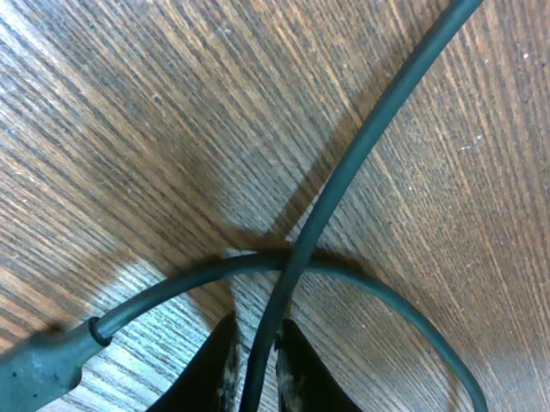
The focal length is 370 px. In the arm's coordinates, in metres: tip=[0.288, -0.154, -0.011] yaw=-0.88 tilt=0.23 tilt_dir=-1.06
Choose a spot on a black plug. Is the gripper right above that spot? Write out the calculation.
Black plug: at (29, 377)
Spot straight below the gripper: (257, 338)
Offset right in the picture ≈ -0.053 m
Offset up in the picture ≈ 0.001 m
Picture right, in the arm's axes = (cos(yaw), sin(yaw)) = (cos(-0.88), sin(-0.88)) = (0.637, -0.771)
Picture up, in the arm's axes = (-sin(yaw), cos(yaw)) = (0.771, 0.637)
Move = offset right × picture right + offset up × picture up = -0.053 × (0.637, -0.771) + 0.001 × (0.771, 0.637) = (-0.033, 0.041) m
Goal = tip + move = (0.288, -0.154) + (-0.033, 0.041) = (0.255, -0.113) m
Length of the move = √((-0.033)² + 0.041²) = 0.053 m
Lined up (within 0.02 m)? 0.053 ≥ 0.02, so no
